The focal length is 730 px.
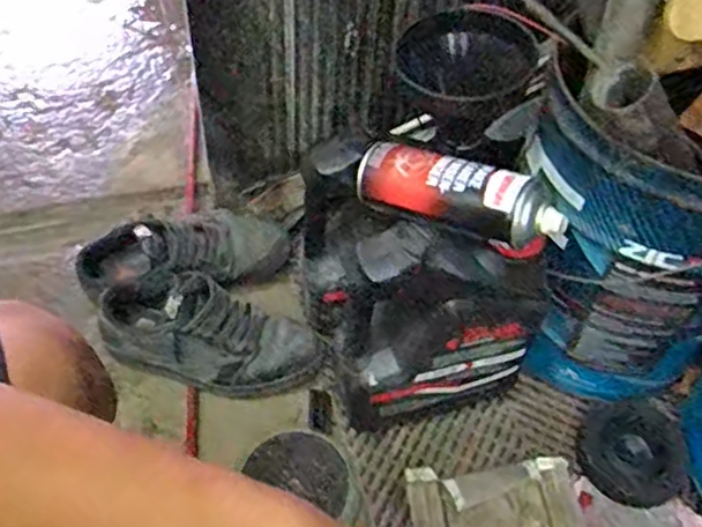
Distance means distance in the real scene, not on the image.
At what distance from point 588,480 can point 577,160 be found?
0.375m

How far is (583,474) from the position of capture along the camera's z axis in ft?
2.718

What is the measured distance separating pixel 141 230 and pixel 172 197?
0.212m

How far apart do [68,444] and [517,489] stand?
2.000 feet

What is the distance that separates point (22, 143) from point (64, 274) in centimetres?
28.9

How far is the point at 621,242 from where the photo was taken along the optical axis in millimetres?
678

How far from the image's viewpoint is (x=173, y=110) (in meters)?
1.207

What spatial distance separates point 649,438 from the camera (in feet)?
2.737

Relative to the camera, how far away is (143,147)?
3.776 ft

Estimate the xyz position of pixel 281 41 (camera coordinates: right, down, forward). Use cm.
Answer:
(-8.4, -26.5, 87.4)

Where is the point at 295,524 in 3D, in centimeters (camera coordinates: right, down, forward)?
(-2.5, 11.6, 32.5)

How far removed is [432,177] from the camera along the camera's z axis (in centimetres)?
64.6

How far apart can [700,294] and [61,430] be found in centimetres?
61.5

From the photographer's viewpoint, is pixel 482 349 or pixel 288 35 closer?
pixel 482 349

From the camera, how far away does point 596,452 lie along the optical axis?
0.837 meters

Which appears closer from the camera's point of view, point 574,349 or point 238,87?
point 574,349

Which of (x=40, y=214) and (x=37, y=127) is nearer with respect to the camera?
(x=40, y=214)

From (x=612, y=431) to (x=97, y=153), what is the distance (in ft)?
2.765

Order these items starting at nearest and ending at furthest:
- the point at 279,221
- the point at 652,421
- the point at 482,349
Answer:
the point at 482,349, the point at 652,421, the point at 279,221

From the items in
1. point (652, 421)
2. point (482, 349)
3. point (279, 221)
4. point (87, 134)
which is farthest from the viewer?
point (87, 134)

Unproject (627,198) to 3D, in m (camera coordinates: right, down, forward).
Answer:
(0.242, -0.057, 0.650)

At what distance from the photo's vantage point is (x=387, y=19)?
0.873 meters

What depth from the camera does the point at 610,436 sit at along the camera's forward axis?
0.846m
